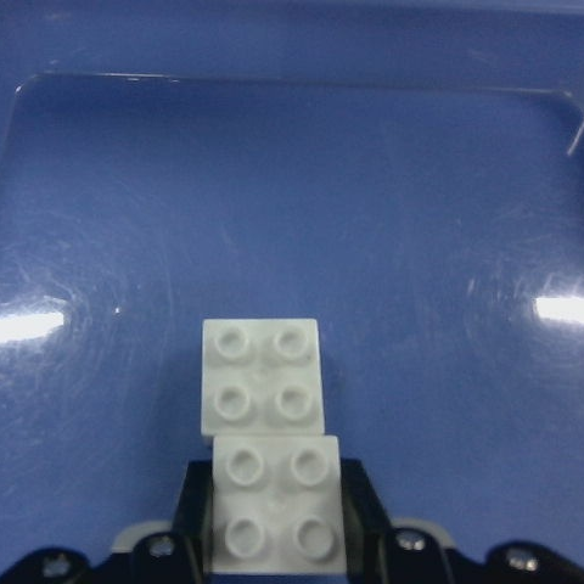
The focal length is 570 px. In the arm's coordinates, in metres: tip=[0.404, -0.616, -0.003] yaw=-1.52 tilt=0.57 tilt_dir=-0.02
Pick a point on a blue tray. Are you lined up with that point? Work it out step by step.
Blue tray: at (100, 177)
Where the gripper would land: (272, 495)
Offset right in the image: about -0.056 m
Offset up in the image: about 0.106 m
Image right, in the arm's axes = (cos(yaw), sin(yaw)) = (cos(-1.52), sin(-1.52)) = (0.051, -0.999)
Image up, in the arm's axes = (-sin(yaw), cos(yaw)) = (0.999, 0.051)
Move = offset right * image right + offset up * image up = -0.056 * (0.051, -0.999) + 0.106 * (0.999, 0.051) = (0.103, 0.061) m
New position = tip + move = (0.404, -0.616) + (0.103, 0.061) = (0.507, -0.555) m
Distance to move = sqrt(0.103^2 + 0.061^2) = 0.120 m
Lined up (within 0.02 m)? 0.120 >= 0.02, so no
